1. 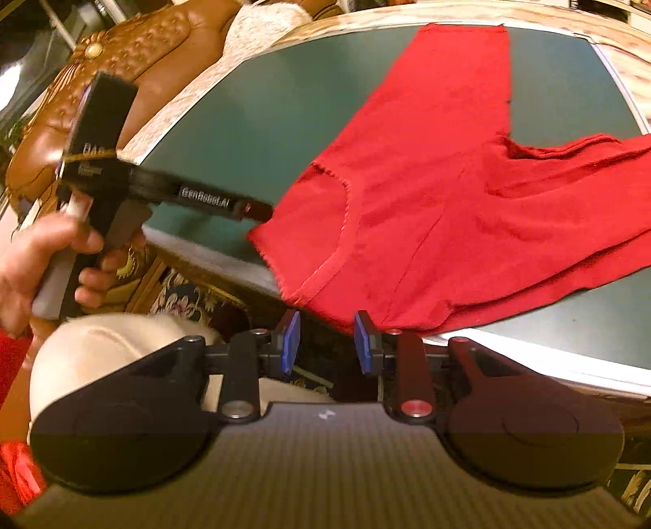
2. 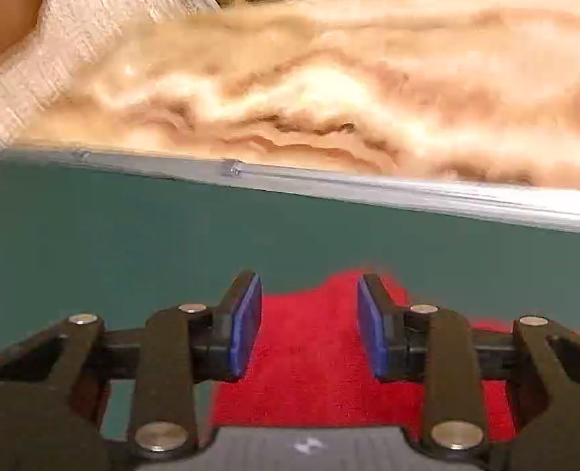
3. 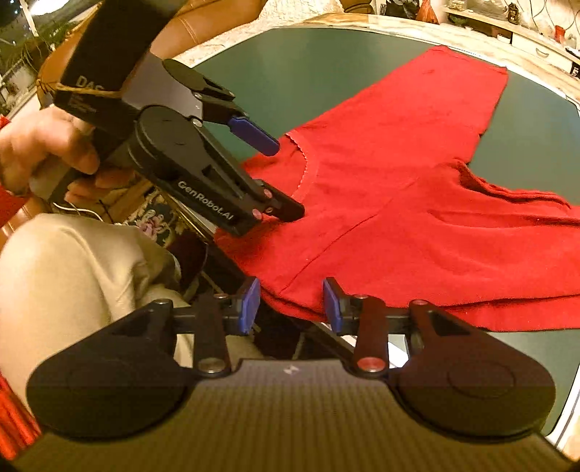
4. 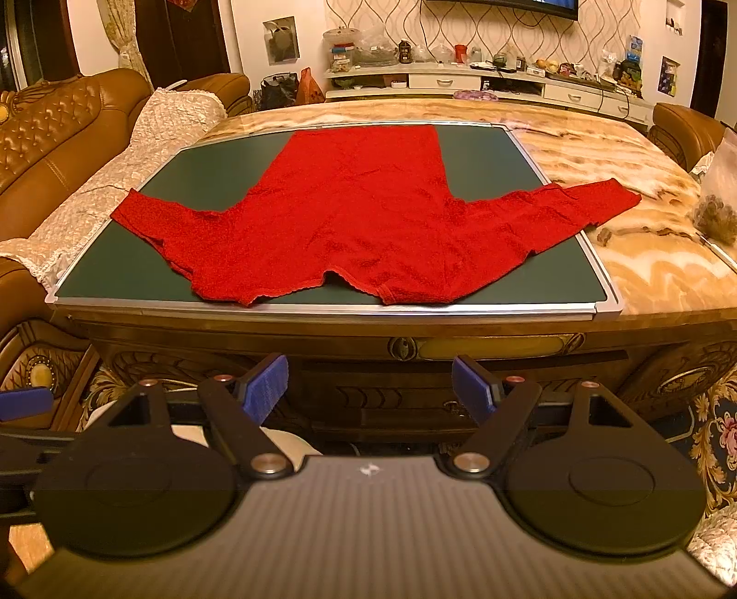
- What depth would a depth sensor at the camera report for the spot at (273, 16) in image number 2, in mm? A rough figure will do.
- 457mm
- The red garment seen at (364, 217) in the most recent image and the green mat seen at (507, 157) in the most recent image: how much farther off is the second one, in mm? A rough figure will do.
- 127mm
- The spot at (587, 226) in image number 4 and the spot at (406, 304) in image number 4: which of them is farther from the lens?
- the spot at (587, 226) in image number 4
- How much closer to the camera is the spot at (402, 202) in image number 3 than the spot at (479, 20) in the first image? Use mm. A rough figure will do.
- 223mm
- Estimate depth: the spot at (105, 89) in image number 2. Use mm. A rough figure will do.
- 448mm
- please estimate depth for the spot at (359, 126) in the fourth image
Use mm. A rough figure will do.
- 760mm
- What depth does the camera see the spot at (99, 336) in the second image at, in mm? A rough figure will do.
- 88mm
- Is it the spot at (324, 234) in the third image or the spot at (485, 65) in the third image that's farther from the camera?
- the spot at (485, 65) in the third image
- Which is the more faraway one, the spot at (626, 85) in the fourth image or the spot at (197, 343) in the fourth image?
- the spot at (626, 85) in the fourth image
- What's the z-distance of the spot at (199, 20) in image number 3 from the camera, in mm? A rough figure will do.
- 1222mm
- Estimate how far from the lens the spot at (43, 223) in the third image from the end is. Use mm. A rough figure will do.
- 312mm
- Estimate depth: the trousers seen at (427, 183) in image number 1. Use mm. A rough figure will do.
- 226mm
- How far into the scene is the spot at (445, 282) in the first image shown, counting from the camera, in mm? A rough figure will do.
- 175mm
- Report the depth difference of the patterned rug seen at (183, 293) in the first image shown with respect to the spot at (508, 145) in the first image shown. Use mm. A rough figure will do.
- 780mm
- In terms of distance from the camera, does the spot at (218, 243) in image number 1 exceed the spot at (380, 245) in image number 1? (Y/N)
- Y
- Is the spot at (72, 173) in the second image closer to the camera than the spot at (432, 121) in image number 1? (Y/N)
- N
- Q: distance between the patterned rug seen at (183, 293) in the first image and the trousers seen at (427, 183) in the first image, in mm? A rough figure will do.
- 990mm
